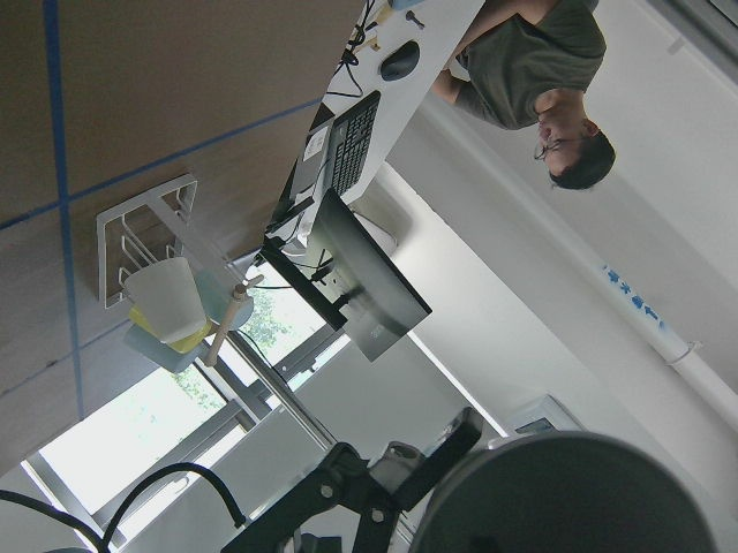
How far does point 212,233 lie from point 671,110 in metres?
2.145

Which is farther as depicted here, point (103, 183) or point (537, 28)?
point (537, 28)

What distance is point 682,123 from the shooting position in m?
2.253

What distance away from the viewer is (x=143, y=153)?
586mm

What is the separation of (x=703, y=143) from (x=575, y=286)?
0.789m

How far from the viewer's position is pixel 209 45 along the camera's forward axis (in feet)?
1.725

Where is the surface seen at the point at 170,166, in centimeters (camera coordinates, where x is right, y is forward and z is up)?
(-24.0, 64.4, 13.6)

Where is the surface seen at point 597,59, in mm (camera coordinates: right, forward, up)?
(687, 1611, 664)

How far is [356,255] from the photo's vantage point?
1.104 metres

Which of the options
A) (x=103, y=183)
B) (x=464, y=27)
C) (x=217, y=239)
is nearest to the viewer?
(x=103, y=183)

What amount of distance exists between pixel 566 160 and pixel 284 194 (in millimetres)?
950

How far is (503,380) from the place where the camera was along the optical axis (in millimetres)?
2690

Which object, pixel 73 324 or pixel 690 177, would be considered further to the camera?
pixel 690 177

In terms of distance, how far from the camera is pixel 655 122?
7.596 ft

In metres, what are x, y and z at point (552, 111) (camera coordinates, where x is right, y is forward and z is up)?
(0.586, 1.713, 0.539)

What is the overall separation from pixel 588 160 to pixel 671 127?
3.094 feet

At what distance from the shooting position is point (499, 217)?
252.0 centimetres

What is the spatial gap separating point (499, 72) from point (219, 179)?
125.3 centimetres

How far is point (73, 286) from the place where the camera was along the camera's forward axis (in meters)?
0.696

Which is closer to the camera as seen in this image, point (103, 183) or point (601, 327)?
point (103, 183)

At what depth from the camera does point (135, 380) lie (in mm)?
1220

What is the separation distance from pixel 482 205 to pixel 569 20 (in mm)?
1048

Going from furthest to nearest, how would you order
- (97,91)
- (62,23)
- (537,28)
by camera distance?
(537,28) > (97,91) > (62,23)
